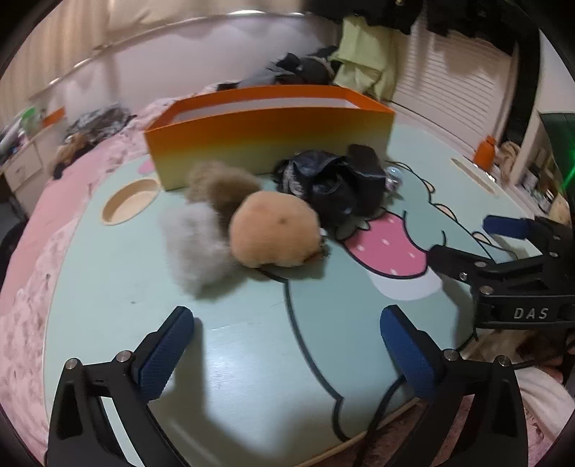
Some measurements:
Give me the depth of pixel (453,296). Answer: Around 12 centimeters.
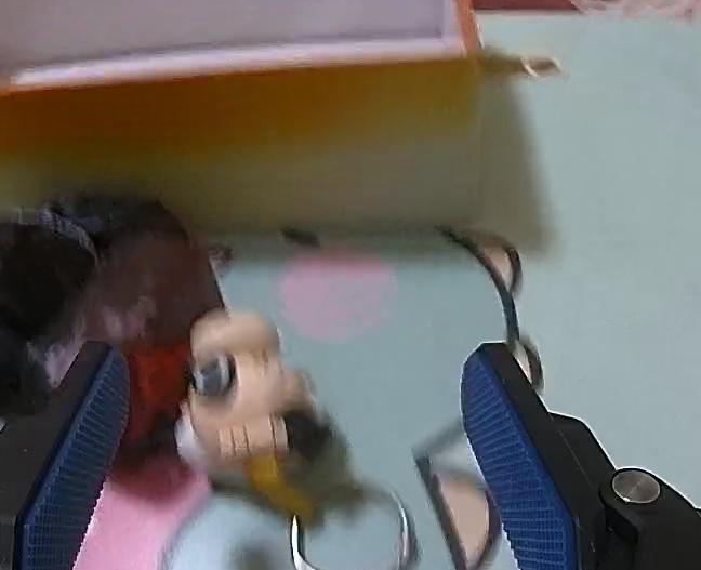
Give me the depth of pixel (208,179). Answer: Around 21 centimeters.
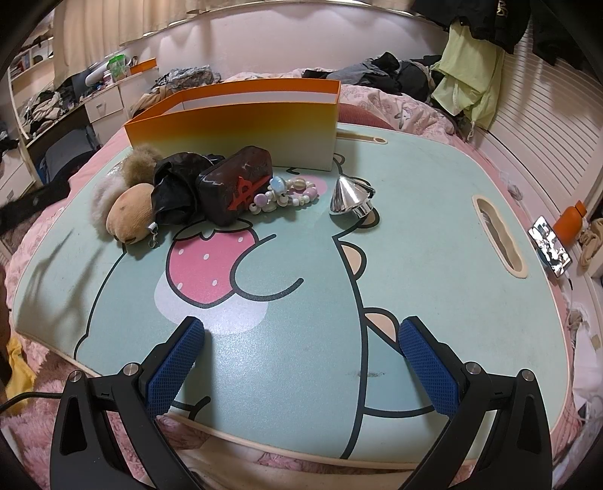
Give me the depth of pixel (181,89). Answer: Around 101 centimeters.
